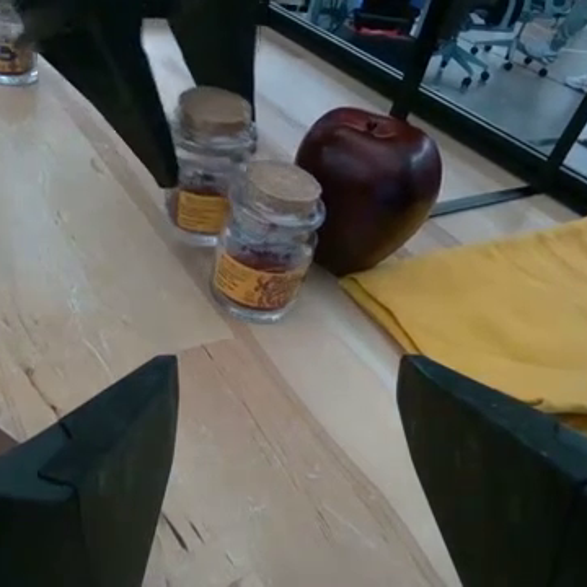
[request] If pixel rows were numbered from the bottom of the photo upward, which of the jar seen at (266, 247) or the cork stopper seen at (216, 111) would sit on a lower-numbered row?
[reply] the jar
[request] Which side of the jar is the inner side, facing the dark red apple, in the image, right or left?
[reply] right
[request] A scan reads the image's pixels row by row starting from the top. Which does it reach first, the jar or the cork stopper?
[reply] the cork stopper
[request] If the cork stopper were spun around to face directly away from the dark red apple, which side of the picture would it be facing, right or left?
[reply] left
